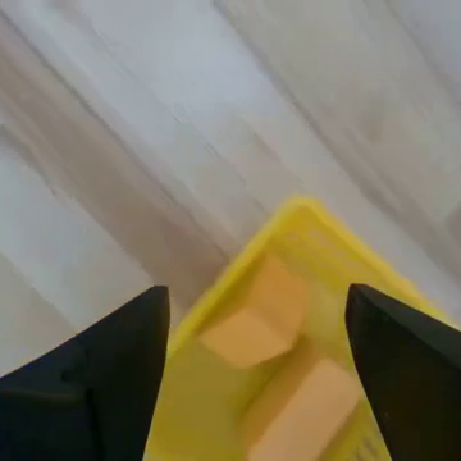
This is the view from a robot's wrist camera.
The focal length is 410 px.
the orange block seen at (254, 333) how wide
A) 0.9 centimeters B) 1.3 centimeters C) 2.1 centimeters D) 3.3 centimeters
D
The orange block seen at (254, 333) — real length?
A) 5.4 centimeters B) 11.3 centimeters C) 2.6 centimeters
A
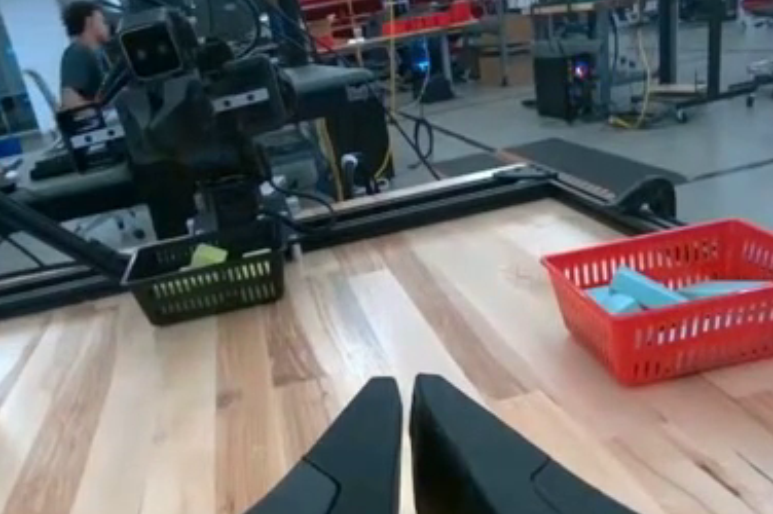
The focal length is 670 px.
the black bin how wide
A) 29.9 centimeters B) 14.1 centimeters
B
